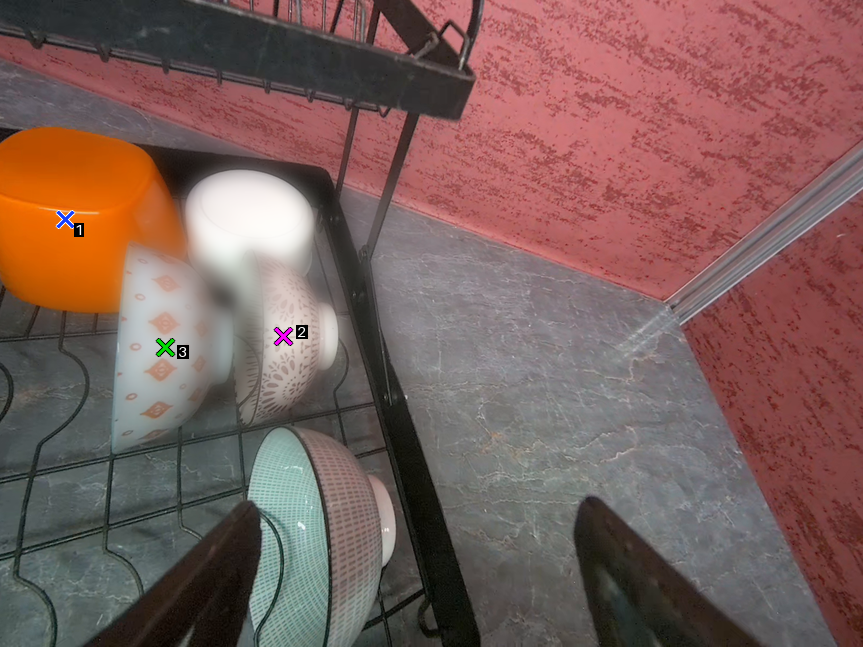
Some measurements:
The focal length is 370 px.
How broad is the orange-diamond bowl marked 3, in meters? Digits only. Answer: 0.062
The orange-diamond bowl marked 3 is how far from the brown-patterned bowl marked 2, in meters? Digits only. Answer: 0.058
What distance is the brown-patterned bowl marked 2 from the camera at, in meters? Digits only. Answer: 0.214
